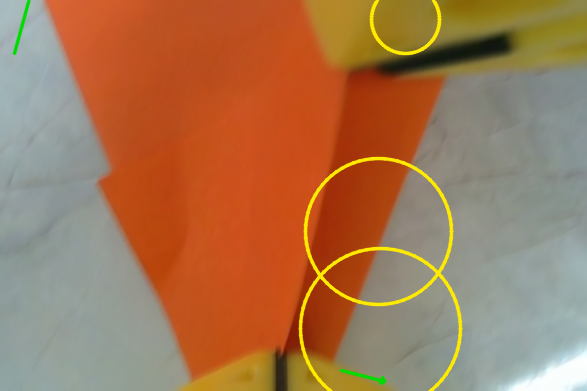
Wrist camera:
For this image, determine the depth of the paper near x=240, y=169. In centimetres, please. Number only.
10.8

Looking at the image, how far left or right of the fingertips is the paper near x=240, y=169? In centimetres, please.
1.0 to the left

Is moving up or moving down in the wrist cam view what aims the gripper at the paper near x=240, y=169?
up

